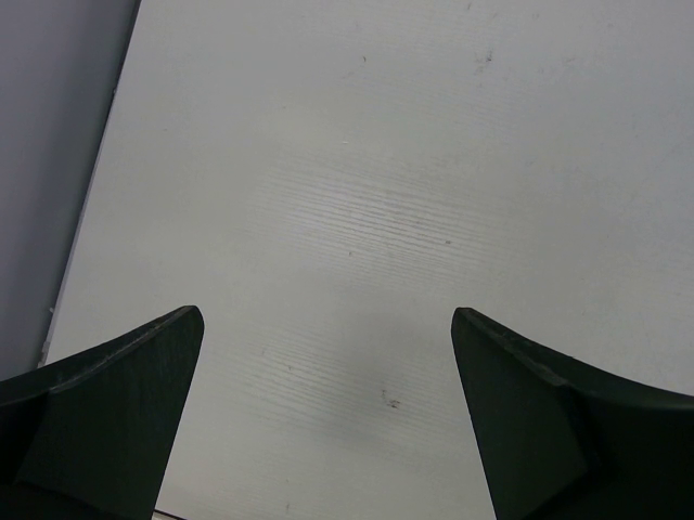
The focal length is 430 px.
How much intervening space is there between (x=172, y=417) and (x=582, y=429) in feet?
0.353

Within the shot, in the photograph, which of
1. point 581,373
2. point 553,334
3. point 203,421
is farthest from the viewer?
point 203,421

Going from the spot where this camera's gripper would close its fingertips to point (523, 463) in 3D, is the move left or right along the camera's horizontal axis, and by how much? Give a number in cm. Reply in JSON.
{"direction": "right", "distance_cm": 4.6}

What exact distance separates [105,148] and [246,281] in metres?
0.164

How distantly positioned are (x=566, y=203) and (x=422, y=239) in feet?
0.362

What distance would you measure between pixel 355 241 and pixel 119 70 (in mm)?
260

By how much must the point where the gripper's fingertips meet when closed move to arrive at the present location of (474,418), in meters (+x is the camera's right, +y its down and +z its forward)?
(0.045, 0.029, -0.023)

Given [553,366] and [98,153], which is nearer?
[553,366]

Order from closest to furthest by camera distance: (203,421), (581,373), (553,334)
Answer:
(581,373)
(553,334)
(203,421)

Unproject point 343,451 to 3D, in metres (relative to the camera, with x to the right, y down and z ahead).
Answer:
(0.000, 0.142, 0.326)

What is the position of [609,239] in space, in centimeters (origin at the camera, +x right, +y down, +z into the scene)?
(19.8, -2.0, 31.1)

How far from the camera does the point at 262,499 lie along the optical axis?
1.084ft

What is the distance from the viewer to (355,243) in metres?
0.328

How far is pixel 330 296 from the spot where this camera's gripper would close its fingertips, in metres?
0.180

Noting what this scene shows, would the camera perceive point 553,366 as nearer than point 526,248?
Yes

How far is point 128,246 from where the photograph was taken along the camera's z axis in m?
0.346

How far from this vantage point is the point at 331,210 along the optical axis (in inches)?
13.02

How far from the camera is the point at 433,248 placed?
323 mm

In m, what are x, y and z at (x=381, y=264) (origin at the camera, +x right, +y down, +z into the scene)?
(0.029, -0.002, 0.326)

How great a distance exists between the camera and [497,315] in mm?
318

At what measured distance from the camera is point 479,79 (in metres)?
0.322

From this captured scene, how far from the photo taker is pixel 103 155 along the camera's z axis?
350 millimetres

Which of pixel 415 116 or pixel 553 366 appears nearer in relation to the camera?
pixel 553 366

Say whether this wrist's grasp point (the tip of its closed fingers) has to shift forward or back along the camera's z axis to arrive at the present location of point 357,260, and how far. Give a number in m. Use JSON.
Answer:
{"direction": "forward", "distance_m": 0.178}

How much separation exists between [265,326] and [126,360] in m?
0.237

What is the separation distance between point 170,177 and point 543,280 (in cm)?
30.3

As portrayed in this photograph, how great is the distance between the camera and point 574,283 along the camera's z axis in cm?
31.3
